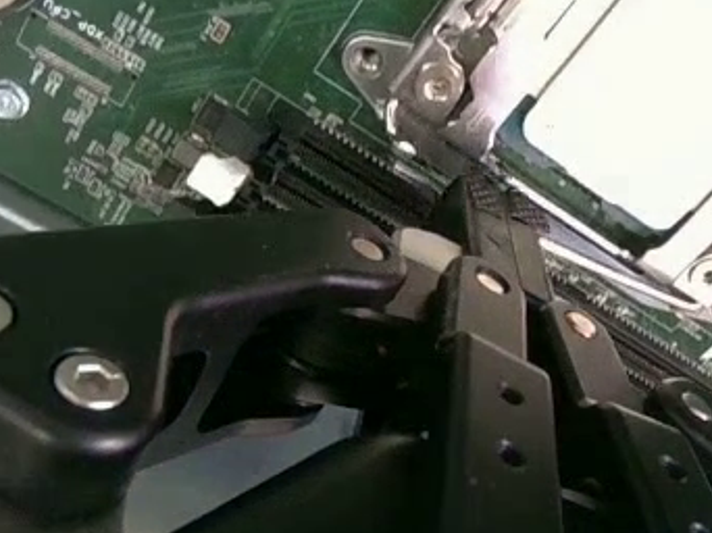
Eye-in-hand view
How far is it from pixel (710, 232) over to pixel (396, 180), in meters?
~0.063m.

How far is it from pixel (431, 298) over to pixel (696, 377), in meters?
~0.095m.

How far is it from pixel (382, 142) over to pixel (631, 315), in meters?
~0.067m.

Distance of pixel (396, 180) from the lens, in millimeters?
~165mm.

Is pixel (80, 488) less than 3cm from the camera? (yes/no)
No.

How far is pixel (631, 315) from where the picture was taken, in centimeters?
~17.7cm.

